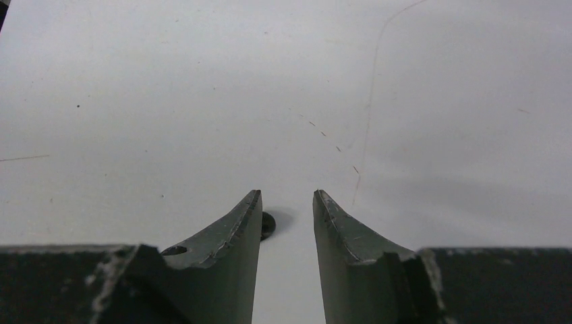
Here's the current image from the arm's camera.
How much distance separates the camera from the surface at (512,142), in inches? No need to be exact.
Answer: 8
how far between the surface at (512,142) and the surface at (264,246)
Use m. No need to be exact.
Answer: 0.19
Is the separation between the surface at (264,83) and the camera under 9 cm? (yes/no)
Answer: no
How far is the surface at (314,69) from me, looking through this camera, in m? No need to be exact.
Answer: 0.22
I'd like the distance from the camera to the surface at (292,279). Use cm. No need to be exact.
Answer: 20
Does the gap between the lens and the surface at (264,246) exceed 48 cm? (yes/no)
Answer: no
